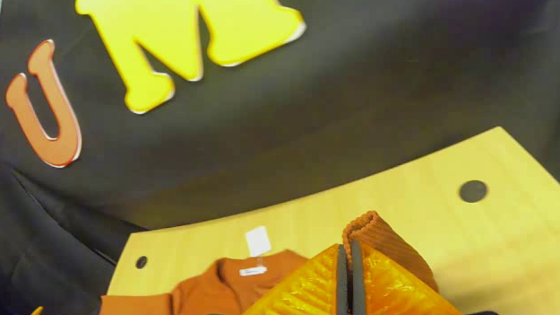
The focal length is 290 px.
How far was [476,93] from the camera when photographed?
42.0 cm

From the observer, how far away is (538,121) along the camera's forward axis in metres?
0.44

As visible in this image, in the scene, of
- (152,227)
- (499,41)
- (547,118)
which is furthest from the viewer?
(152,227)

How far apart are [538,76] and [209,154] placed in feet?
2.23

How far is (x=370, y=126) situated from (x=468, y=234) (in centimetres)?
27.1

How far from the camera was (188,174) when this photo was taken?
1.914ft

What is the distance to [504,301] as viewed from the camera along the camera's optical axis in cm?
24.8

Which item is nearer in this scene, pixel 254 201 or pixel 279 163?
pixel 279 163

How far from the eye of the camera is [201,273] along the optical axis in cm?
59.2

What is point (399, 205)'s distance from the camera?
0.49 meters

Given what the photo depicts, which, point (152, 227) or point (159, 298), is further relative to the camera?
point (152, 227)

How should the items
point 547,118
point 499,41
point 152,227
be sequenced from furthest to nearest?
point 152,227 → point 547,118 → point 499,41

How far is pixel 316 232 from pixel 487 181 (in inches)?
13.38

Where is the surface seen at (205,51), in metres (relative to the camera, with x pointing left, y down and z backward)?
(0.122, -0.176, -0.406)

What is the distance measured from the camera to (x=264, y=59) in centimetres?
40.7

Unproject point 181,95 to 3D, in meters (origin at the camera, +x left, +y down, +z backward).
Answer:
(0.171, -0.111, -0.459)

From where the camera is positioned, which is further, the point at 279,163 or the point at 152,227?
the point at 152,227

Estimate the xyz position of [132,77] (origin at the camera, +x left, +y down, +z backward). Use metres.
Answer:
(0.270, -0.143, -0.444)

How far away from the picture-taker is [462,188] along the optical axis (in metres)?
0.43

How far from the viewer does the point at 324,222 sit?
1.812 ft

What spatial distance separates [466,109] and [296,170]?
359mm

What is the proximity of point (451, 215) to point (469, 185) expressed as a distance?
78mm

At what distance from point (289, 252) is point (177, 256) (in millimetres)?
336
